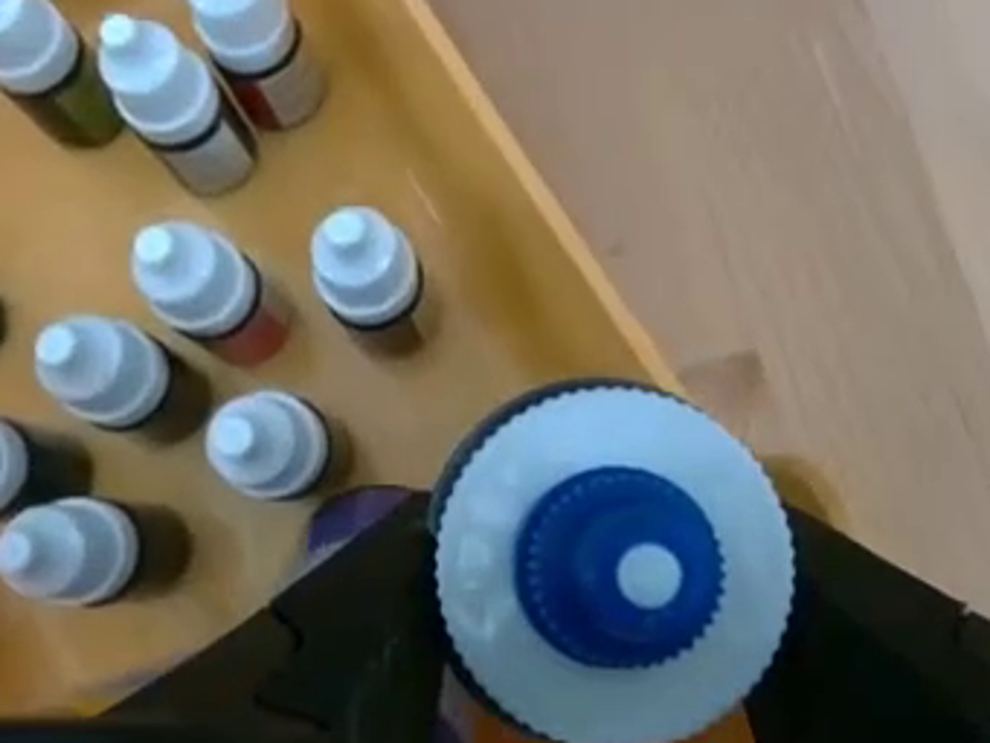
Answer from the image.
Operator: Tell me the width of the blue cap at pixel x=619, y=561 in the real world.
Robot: 1.5 cm
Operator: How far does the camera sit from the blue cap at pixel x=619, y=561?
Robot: 7.0 cm
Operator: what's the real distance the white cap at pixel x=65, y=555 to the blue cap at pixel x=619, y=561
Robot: 12.2 cm
